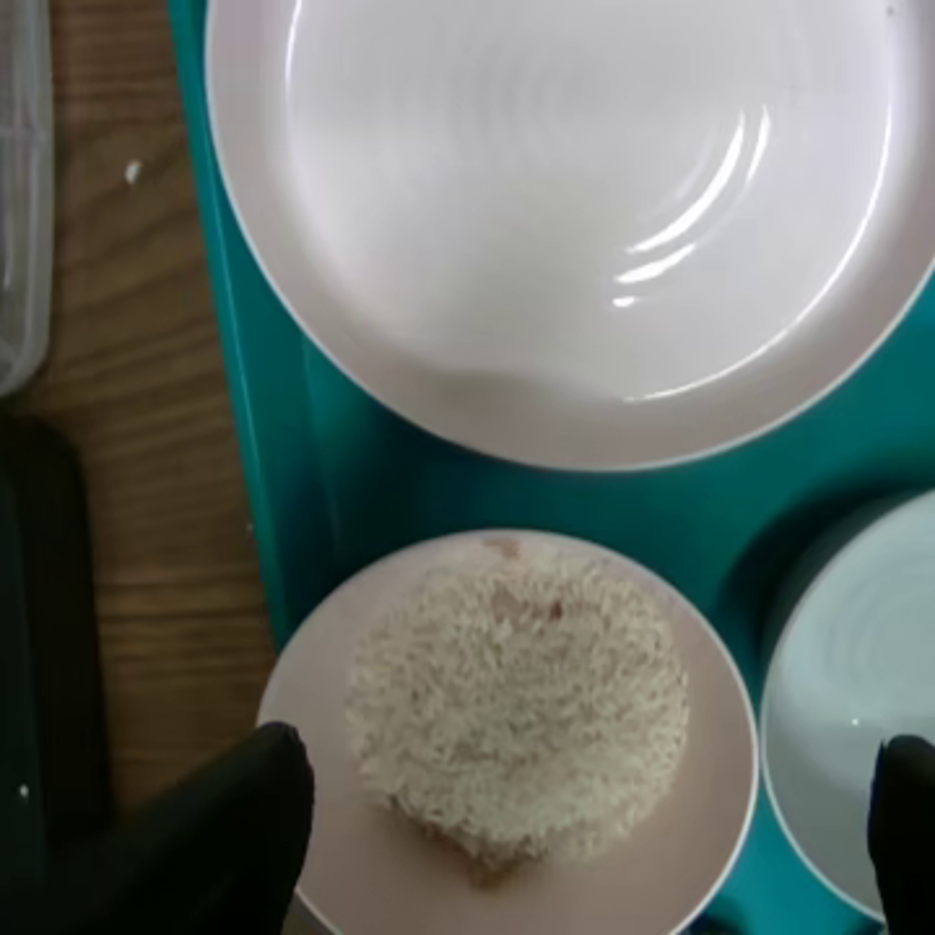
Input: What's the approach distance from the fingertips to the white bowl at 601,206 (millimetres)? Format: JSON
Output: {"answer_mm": 162}
